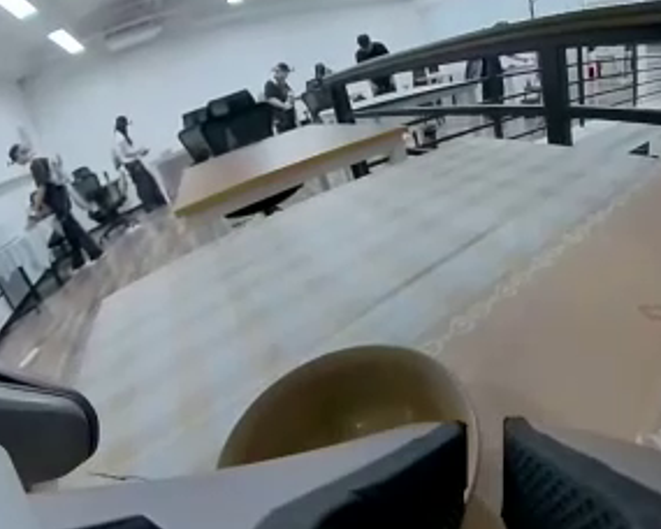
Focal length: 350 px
At what distance from the camera does point [323, 133] appear?
About 156.5 cm.
For this image, determine the depth of point [344, 309].
About 31.8 cm.
I'd like the distance from the camera to point [557, 254].
About 26.3 cm.
what's the real distance point [344, 309] to point [277, 186]
About 87.1 cm.
Which sits further from the lens, point [277, 186] or point [349, 128]?
Point [349, 128].
Going by depth from the camera, is point [267, 230] the nearer one relative to point [353, 263]?
Nope.
Can you estimate how far point [353, 263] is from point [267, 230]?
About 23.8 cm.
